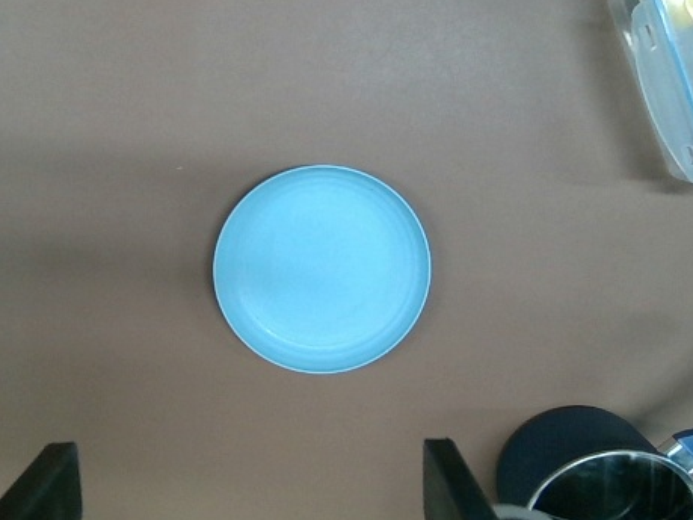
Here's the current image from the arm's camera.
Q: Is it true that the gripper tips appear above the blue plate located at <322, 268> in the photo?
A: No
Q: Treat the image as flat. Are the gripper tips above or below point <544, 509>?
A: Above
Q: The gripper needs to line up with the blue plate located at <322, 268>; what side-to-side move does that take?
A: Right by 4.3 cm
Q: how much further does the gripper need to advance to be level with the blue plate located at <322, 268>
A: 39.0 cm
